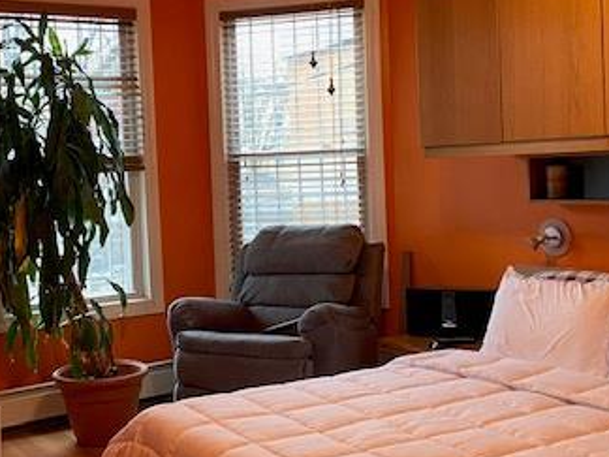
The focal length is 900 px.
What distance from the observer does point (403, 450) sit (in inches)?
104

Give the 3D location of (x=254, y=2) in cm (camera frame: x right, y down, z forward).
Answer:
(-30, -134, 527)

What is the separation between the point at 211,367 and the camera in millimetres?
4510

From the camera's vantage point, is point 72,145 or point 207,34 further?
point 207,34

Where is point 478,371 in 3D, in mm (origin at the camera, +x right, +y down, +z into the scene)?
(652, 539, 3509)

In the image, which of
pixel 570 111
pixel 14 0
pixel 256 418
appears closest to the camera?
pixel 256 418

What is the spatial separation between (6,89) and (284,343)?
75.3 inches

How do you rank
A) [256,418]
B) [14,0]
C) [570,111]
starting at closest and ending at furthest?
[256,418] → [570,111] → [14,0]

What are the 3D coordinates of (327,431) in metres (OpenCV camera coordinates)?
(0.07, 0.63, 2.82)

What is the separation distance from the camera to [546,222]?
435 cm

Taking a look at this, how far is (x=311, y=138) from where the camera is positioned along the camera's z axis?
5.30 meters

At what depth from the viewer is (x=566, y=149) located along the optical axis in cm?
387

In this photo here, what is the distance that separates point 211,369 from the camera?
14.8 feet

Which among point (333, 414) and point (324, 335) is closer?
point (333, 414)

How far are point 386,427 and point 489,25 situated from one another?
2.05 metres

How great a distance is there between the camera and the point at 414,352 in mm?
4486

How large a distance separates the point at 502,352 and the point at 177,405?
1420 mm

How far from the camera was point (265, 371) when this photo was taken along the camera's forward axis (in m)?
4.40

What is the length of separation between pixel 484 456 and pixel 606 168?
192 cm

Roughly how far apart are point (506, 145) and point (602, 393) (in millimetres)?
1332

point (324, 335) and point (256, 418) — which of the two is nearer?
point (256, 418)

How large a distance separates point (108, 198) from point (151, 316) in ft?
2.90

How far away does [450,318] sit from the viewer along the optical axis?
469 cm
